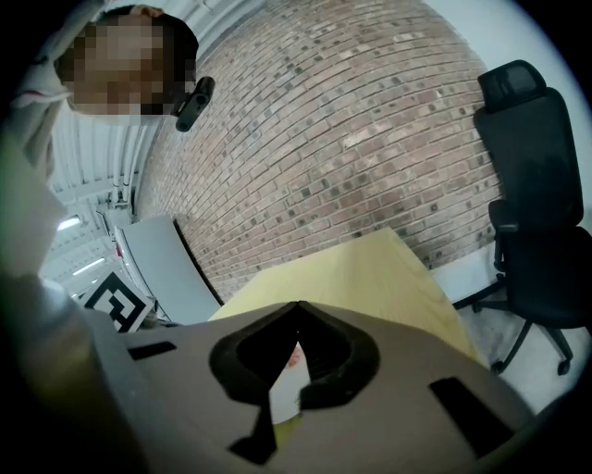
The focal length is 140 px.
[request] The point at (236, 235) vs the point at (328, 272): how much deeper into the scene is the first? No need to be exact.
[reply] About 23 inches.
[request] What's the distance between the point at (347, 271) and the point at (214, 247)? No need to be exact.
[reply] Roughly 44 inches.
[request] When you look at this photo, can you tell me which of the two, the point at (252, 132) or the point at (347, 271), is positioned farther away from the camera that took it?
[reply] Probably the point at (252, 132).
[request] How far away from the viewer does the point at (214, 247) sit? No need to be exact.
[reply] 42 inches from the camera.
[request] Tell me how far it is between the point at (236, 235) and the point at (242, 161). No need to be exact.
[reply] Roughly 19 inches.
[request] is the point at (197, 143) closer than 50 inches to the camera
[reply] yes
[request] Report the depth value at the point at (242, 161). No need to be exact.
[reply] The point at (242, 161) sits about 28 inches away.
